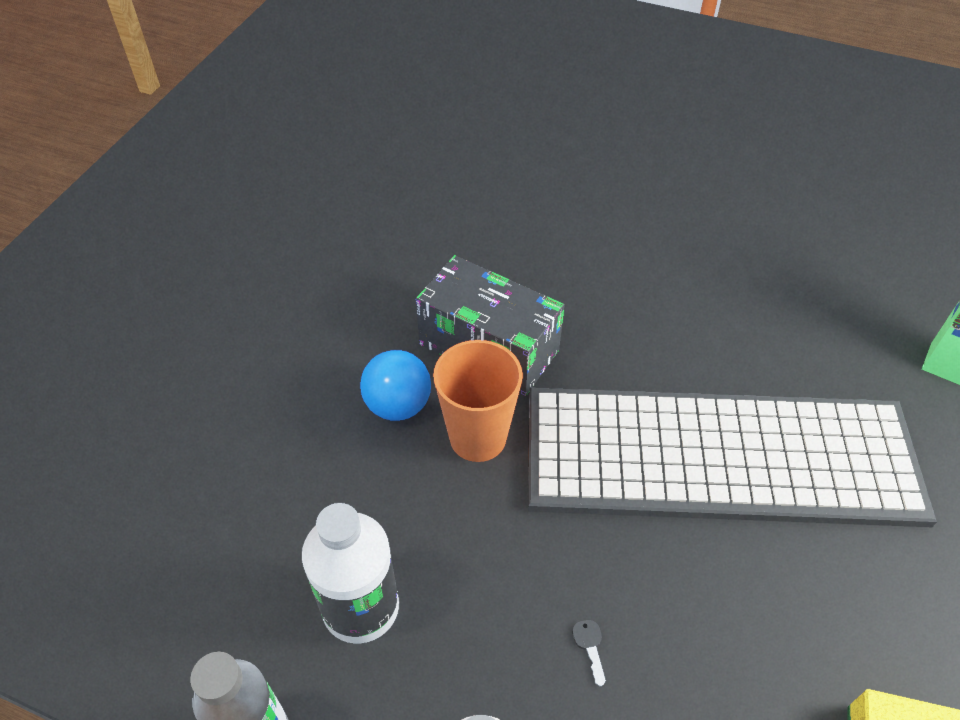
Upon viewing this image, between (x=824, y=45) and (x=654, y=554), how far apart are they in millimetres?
854

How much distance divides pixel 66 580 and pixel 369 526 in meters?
0.30

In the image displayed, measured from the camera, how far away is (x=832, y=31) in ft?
9.58

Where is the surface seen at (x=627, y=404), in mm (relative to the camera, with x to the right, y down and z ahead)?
(141, 43, 830)

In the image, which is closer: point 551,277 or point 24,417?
point 24,417

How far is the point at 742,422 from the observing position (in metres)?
0.82

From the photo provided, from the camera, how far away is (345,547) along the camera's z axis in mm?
607

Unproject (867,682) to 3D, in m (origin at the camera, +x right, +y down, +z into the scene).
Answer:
(0.307, 0.255, 0.687)

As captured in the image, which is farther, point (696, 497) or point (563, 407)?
point (563, 407)

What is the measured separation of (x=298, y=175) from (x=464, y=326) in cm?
36.6

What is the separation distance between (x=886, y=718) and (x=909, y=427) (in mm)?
307

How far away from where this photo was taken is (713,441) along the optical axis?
80.5 centimetres

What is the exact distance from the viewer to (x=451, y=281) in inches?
33.60

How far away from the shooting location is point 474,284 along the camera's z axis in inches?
33.50

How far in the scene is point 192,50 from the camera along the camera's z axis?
2842mm

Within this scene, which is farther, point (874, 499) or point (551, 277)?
point (551, 277)

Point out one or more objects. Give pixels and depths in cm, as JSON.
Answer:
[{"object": "cup", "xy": [478, 387], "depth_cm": 81.1}, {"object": "keyboard", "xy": [724, 457], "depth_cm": 79.8}]

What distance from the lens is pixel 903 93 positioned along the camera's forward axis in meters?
1.17
